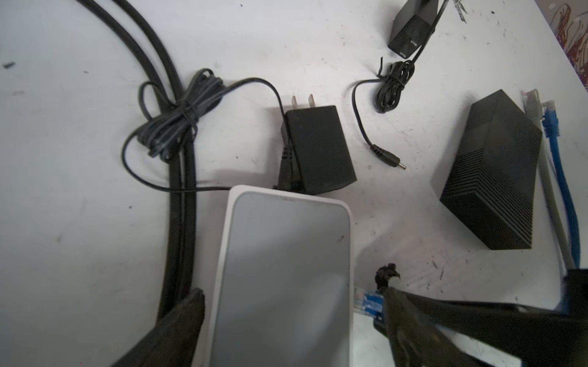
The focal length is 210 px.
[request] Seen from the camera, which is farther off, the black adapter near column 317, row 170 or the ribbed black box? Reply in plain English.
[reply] Depth comparison of the black adapter near column 317, row 170 and the ribbed black box: the farther is the ribbed black box.
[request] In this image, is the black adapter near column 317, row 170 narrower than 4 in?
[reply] Yes
